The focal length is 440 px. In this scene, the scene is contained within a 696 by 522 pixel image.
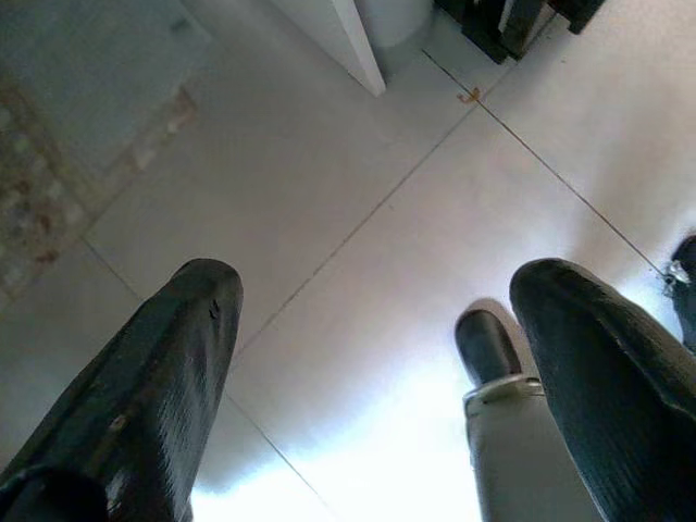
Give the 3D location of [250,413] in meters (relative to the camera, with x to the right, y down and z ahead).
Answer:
(-0.157, 0.235, 0.671)

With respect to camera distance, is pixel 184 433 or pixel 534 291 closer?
pixel 184 433

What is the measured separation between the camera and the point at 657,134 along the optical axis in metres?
0.54

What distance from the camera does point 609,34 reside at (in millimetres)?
543

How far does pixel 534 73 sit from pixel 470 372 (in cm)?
40.0

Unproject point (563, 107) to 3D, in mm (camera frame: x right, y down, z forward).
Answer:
(270, -197, 560)

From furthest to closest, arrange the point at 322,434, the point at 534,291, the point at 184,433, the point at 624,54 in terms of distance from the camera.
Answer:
the point at 322,434, the point at 624,54, the point at 534,291, the point at 184,433

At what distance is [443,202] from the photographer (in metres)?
0.60

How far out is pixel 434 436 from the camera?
62.1cm

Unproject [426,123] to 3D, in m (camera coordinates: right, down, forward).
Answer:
(0.100, -0.185, 0.594)

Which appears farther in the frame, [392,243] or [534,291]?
[392,243]

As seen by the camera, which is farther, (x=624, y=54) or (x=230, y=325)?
(x=624, y=54)

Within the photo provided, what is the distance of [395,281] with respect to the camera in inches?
24.17

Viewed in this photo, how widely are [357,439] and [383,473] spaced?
6.2 centimetres

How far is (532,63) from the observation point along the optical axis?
564 millimetres

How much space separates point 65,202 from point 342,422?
564mm

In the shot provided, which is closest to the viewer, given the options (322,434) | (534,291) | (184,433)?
(184,433)

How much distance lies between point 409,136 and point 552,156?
7.40 inches

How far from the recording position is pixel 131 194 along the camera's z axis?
0.69 meters

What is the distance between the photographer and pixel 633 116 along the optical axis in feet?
1.78

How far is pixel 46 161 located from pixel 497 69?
710mm

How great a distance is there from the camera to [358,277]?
0.62 metres

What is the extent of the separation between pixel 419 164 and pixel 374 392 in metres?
0.33
